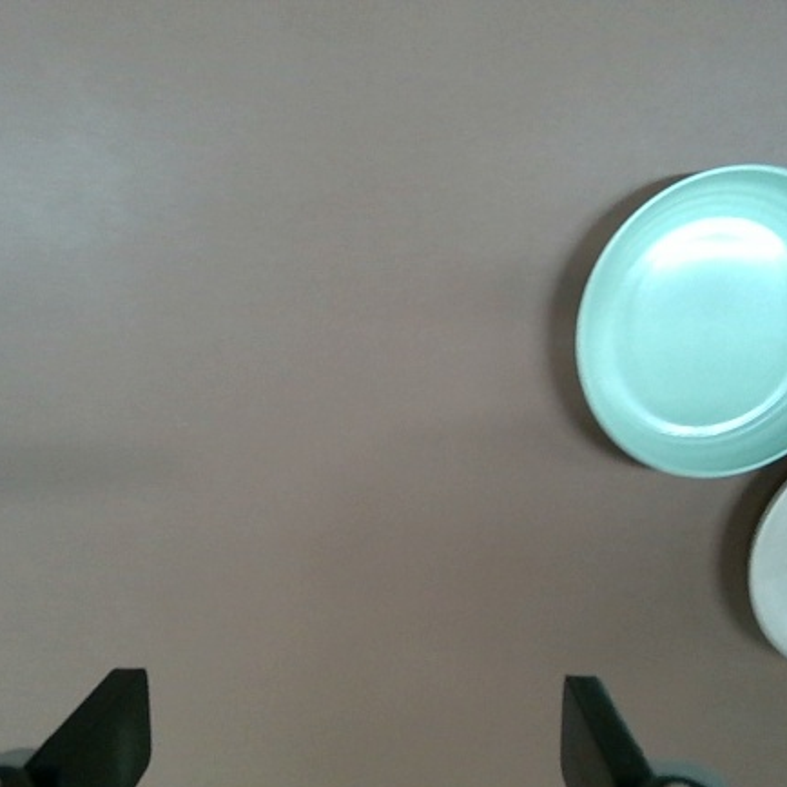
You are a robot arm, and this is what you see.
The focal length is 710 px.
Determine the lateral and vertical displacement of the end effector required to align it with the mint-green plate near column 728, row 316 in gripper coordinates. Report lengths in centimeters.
22.8 cm right, 12.0 cm up
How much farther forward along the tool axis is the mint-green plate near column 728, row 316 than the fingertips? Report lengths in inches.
12.4 in
